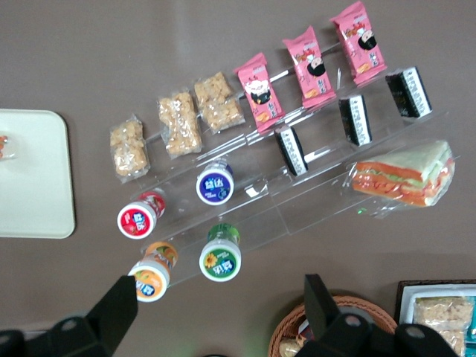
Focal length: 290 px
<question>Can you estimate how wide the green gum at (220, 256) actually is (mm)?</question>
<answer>52 millimetres</answer>
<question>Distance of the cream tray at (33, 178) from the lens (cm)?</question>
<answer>58.6 centimetres</answer>
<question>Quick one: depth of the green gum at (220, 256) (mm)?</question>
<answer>374 millimetres</answer>
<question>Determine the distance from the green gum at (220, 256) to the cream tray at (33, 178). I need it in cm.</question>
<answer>46.5 centimetres</answer>
